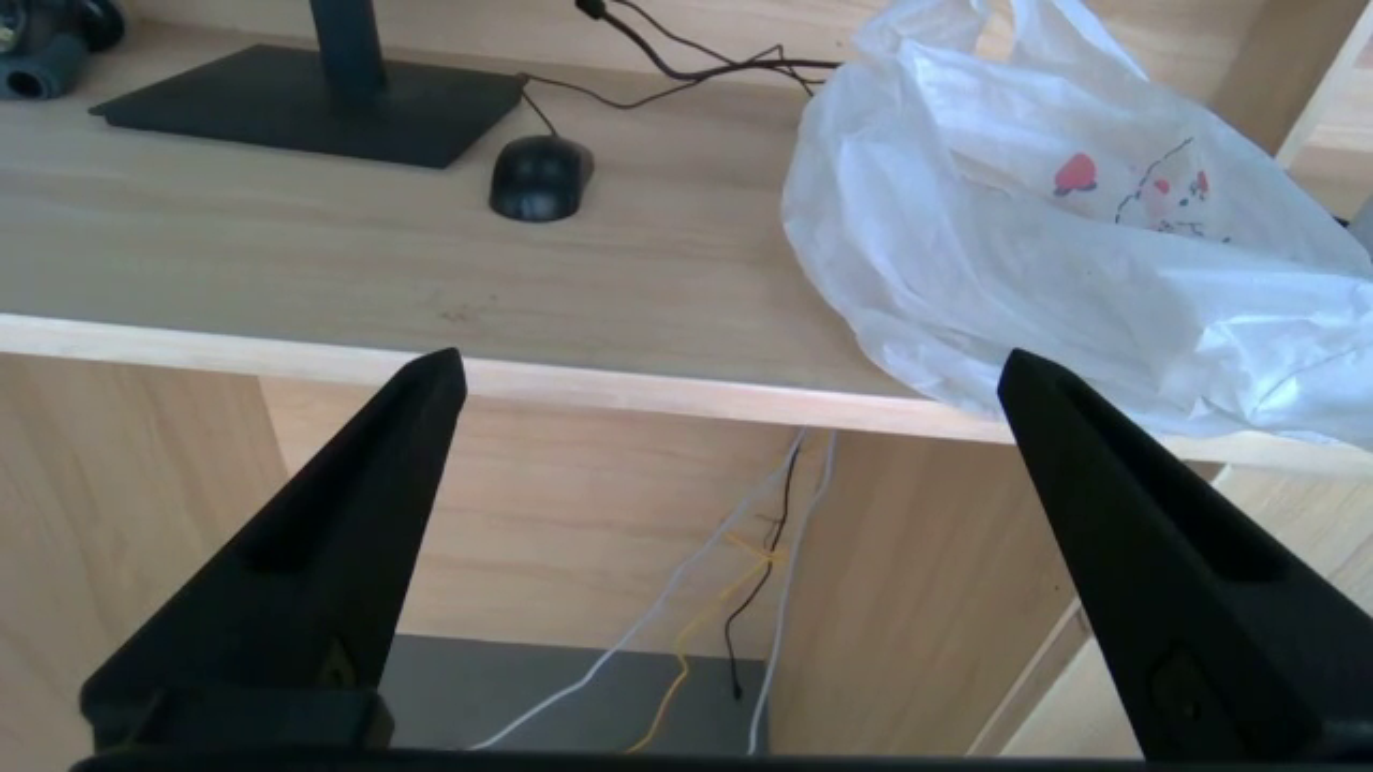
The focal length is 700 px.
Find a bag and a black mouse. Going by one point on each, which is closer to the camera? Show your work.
Bag: at (1032, 206), depth ~ 25.0 cm
Black mouse: at (545, 164), depth ~ 40.1 cm
Comparison: 25.0 < 40.1
Closer to the camera: bag
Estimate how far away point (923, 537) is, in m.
0.616
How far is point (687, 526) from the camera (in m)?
1.029
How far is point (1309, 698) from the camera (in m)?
0.066
